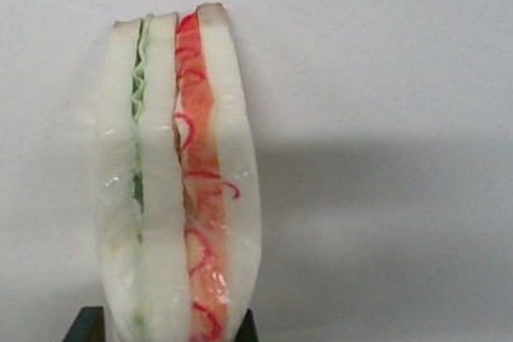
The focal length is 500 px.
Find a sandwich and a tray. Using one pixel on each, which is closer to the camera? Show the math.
Sandwich: pixel (176, 193), depth ≈ 14.4 cm
Tray: pixel (430, 14), depth ≈ 20.3 cm
Compare the depths: 14.4 < 20.3
Closer: sandwich
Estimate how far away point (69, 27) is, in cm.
20.4
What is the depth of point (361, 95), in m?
0.21
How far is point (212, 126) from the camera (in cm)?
14.9
